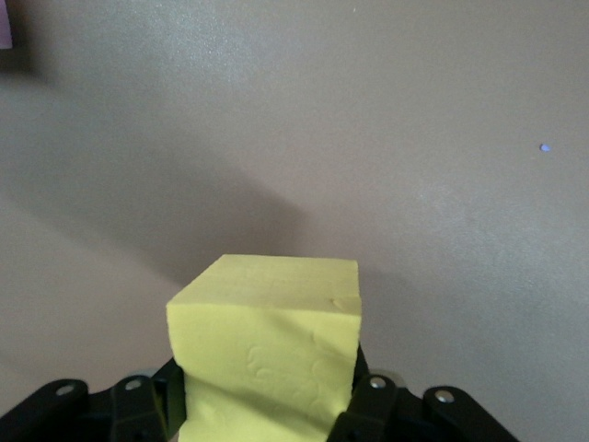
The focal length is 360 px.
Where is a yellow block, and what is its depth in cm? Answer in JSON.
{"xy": [264, 327], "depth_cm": 11.4}
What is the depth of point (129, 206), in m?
0.226
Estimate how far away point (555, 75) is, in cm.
19.1
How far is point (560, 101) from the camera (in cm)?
19.4
